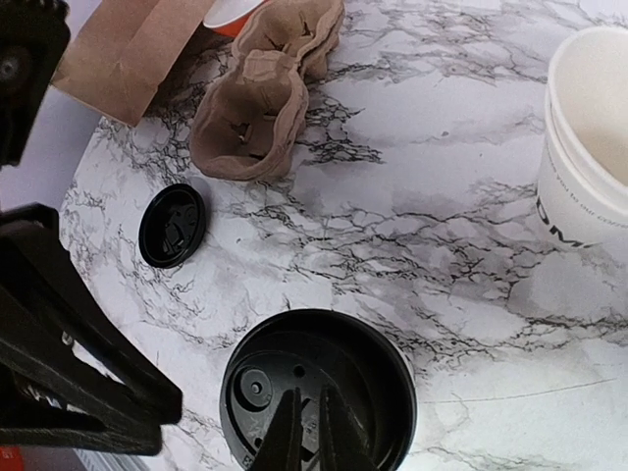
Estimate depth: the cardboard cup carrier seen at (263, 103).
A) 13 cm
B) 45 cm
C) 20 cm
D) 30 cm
D) 30 cm
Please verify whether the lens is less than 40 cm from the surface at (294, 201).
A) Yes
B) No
A) Yes
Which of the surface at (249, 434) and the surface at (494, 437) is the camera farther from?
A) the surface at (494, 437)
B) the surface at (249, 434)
A) the surface at (494, 437)
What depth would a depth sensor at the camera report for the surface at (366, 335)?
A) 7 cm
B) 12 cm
B) 12 cm
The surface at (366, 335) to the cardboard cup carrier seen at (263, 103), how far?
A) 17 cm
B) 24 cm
B) 24 cm
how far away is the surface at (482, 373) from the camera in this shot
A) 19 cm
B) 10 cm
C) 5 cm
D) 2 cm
A) 19 cm
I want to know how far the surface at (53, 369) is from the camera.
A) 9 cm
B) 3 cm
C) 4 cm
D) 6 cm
D) 6 cm
